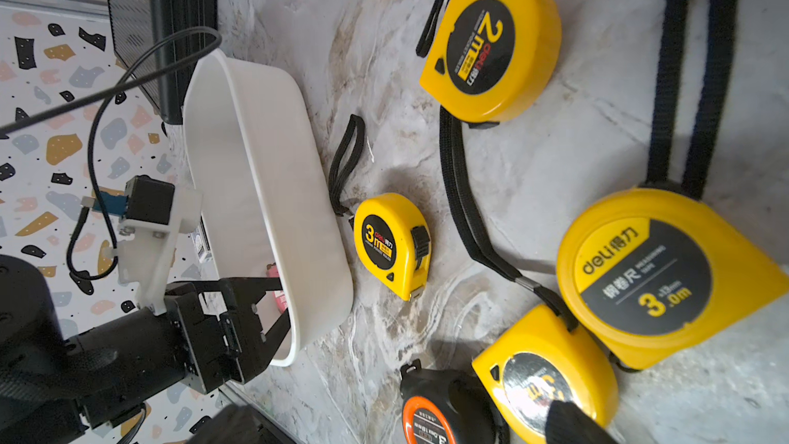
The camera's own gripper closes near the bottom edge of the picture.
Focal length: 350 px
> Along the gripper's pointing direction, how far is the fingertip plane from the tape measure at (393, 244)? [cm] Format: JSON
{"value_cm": 12.1}
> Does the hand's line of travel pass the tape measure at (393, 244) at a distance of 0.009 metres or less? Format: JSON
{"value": false}
